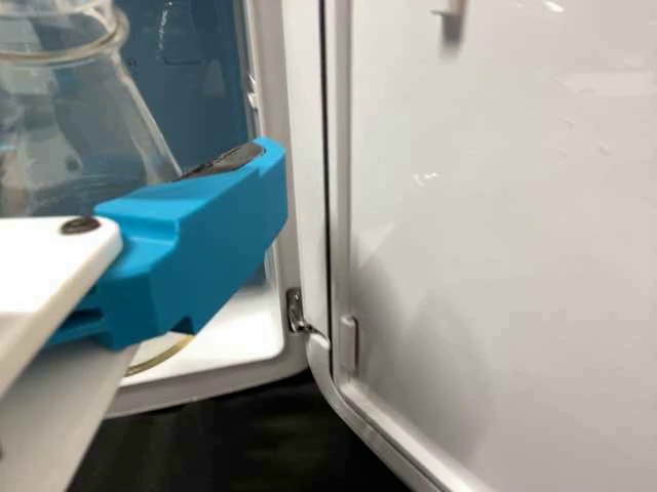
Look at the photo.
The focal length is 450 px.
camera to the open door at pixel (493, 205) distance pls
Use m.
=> 0.14 m
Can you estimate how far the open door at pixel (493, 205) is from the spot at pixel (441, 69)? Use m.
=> 0.05 m
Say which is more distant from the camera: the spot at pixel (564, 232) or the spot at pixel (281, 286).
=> the spot at pixel (281, 286)
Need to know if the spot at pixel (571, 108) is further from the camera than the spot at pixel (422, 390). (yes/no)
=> no
